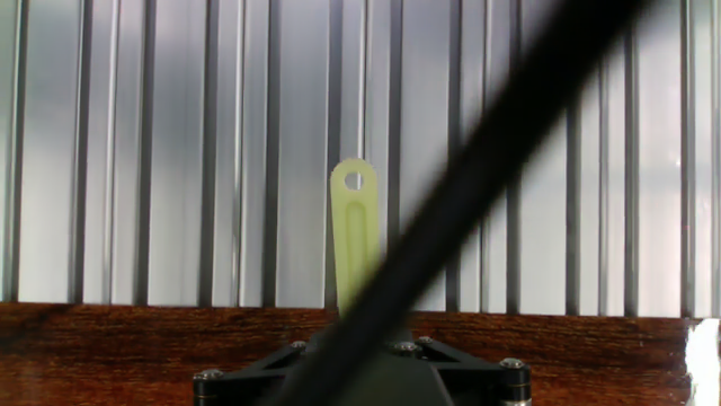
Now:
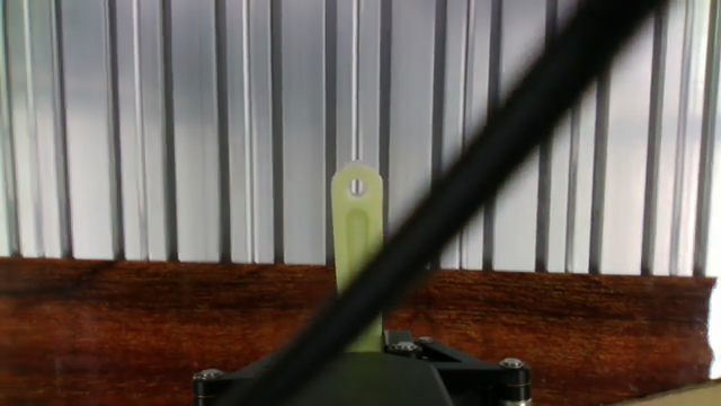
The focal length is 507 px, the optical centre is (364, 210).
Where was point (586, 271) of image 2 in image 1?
[621, 314]
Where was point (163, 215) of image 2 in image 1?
[129, 250]
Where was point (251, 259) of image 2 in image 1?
[235, 303]
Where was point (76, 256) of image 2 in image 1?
[20, 299]
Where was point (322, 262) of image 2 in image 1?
[320, 305]
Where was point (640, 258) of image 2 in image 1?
[679, 300]
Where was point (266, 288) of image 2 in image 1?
[253, 337]
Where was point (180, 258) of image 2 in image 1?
[150, 302]
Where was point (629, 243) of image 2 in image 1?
[668, 282]
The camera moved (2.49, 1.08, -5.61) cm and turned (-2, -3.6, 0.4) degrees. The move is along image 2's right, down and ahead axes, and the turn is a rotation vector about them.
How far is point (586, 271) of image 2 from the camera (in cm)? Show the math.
In image 1: (621, 314)
Lens distortion: small
Without the rotation = (621, 314) rotated by (2, 3.6, -0.4) degrees = (661, 297)
Shift in x = 661 - 586 = 75 px
Pixels from centre = 661 - 364 = 297 px
Depth = (focal length · move right - pixels from centre · move ahead) / shift = (507 · 2.49 - 297 · (-5.61)) / 75 = (1262.43 - (-1666.17)) / 75 = 2928.6 / 75 = 39.0 cm
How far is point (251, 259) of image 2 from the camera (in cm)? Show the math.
In image 1: (235, 303)
Lens distortion: small
Without the rotation = (235, 303) rotated by (2, 3.6, -0.4) degrees = (270, 284)
Shift in y = 284 - 259 = 25 px
Pixels from centre = 284 - 210 = 74 px
Depth = (focal length · move down - pixels from centre · move ahead) / shift = (507 · 1.08 - 74 · (-5.61)) / 25 = (547.56 - (-415.14)) / 25 = 962.7 / 25 = 38.5 cm
